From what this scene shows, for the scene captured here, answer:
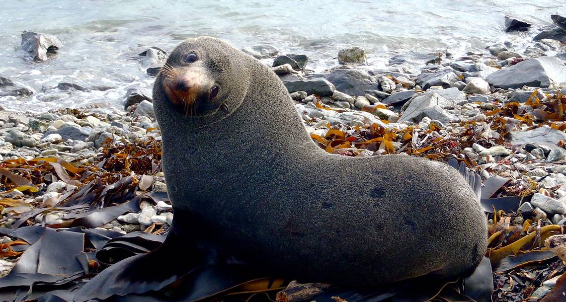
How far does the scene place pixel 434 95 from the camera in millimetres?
8316

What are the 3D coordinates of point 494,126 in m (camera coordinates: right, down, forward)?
(2.17, -0.25, 6.61)

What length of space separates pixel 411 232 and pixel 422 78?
746 centimetres

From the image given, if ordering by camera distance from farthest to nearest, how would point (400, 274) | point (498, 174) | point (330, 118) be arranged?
point (330, 118)
point (498, 174)
point (400, 274)

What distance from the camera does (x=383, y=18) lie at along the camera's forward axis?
52.8ft

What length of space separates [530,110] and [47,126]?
5819 millimetres

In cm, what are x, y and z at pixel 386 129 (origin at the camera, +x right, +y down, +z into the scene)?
(104, -22, 645)

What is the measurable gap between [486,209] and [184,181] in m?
2.04

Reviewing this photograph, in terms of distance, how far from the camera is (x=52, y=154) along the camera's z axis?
6789 mm

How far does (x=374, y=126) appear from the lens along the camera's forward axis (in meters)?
6.33

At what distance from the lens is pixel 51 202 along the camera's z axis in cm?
500

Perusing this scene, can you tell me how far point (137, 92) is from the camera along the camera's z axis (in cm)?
973

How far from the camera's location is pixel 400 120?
7879 mm

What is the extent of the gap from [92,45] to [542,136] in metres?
10.2

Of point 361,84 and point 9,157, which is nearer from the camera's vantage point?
point 9,157

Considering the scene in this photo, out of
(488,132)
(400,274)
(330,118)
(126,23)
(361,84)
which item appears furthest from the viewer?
(126,23)

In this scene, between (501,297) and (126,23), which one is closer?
(501,297)

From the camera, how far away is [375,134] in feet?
20.4

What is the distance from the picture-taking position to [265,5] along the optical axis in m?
17.5

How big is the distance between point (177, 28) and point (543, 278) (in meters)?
13.0

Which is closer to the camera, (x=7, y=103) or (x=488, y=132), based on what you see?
(x=488, y=132)

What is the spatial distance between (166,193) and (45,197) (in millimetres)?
1024

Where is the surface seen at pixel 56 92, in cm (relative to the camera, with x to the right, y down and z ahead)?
(-368, -96, 1057)
